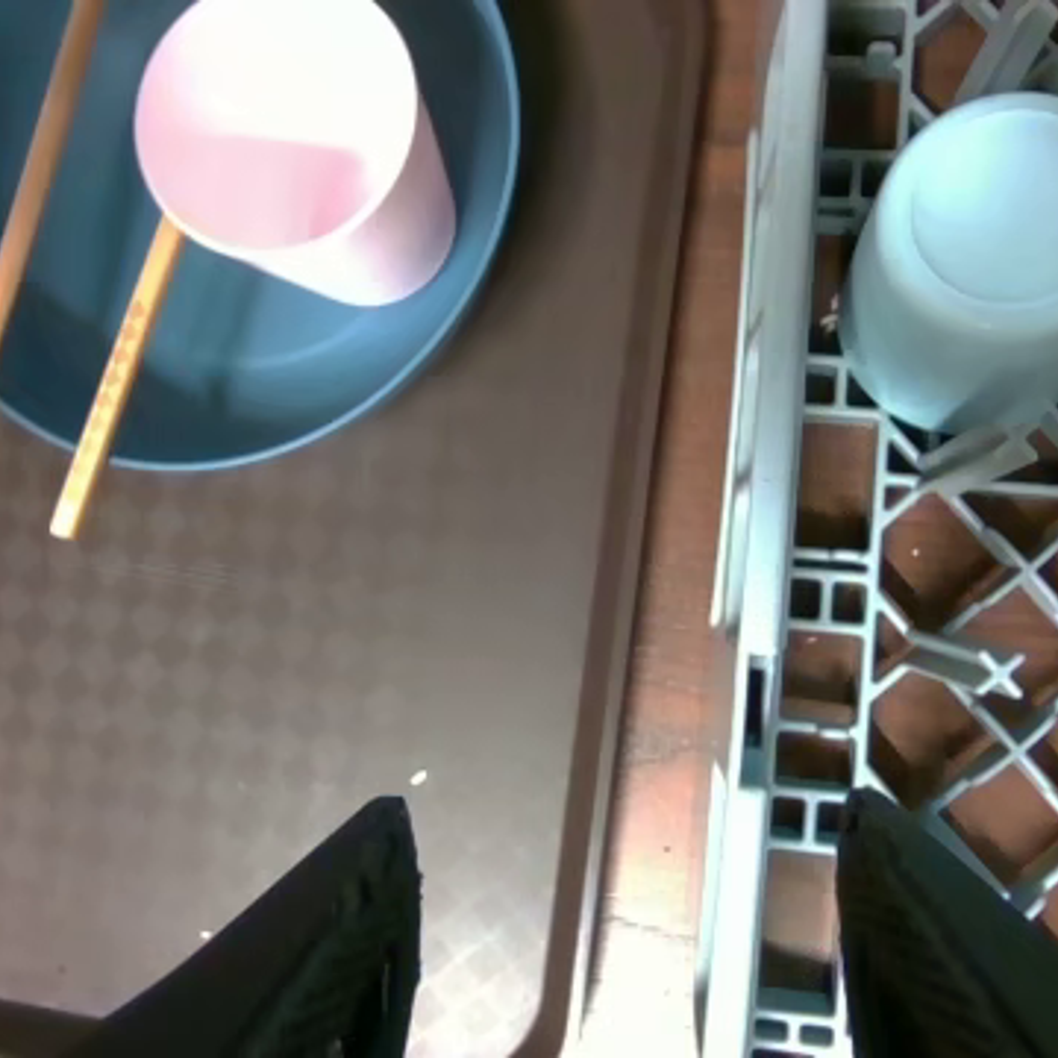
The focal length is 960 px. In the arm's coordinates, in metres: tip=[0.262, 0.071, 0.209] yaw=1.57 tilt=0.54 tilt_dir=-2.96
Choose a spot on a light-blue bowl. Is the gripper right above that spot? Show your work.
Light-blue bowl: at (277, 362)
Going straight down, the gripper lands at: (678, 698)
Error right in the picture ≈ -0.139 m
Error up in the picture ≈ 0.112 m
Picture right, in the arm's axes = (cos(yaw), sin(yaw)) = (cos(1.57), sin(1.57)) = (0.001, 1.000)
Picture up, in the arm's axes = (-sin(yaw), cos(yaw)) = (-1.000, 0.001)
Move = error right × picture right + error up × picture up = -0.139 × (0.001, 1.000) + 0.112 × (-1.000, 0.001) = (-0.112, -0.139) m
Goal = tip + move = (0.262, 0.071) + (-0.112, -0.139) = (0.150, -0.068) m
Length of the move = √((-0.112)² + (-0.139)²) = 0.179 m
Lined up (within 0.02 m)? 0.179 ≥ 0.02, so no
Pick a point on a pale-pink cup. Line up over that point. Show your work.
Pale-pink cup: at (292, 160)
Going straight down, the gripper lands at: (678, 698)
Error right in the picture ≈ -0.096 m
Error up in the picture ≈ 0.142 m
Picture right, in the arm's axes = (cos(yaw), sin(yaw)) = (cos(1.57), sin(1.57)) = (0.001, 1.000)
Picture up, in the arm's axes = (-sin(yaw), cos(yaw)) = (-1.000, 0.001)
Move = error right × picture right + error up × picture up = -0.096 × (0.001, 1.000) + 0.142 × (-1.000, 0.001) = (-0.142, -0.096) m
Goal = tip + move = (0.262, 0.071) + (-0.142, -0.096) = (0.120, -0.025) m
Length of the move = √((-0.142)² + (-0.096)²) = 0.171 m
Lined up already (within 0.02 m)? 0.171 ≥ 0.02, so no
